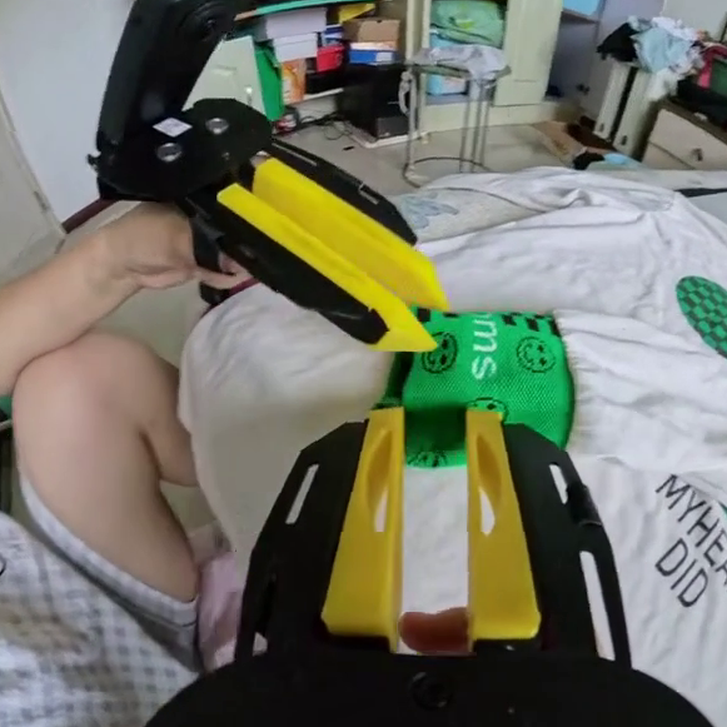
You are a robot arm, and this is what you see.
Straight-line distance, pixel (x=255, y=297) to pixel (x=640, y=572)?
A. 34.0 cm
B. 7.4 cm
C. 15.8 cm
A.
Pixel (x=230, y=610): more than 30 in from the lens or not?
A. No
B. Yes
A.
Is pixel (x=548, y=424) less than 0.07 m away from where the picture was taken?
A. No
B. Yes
A.
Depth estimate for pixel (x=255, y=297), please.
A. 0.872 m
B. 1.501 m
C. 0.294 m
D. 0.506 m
C.
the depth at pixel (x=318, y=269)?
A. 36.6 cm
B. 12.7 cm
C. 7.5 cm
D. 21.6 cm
B.
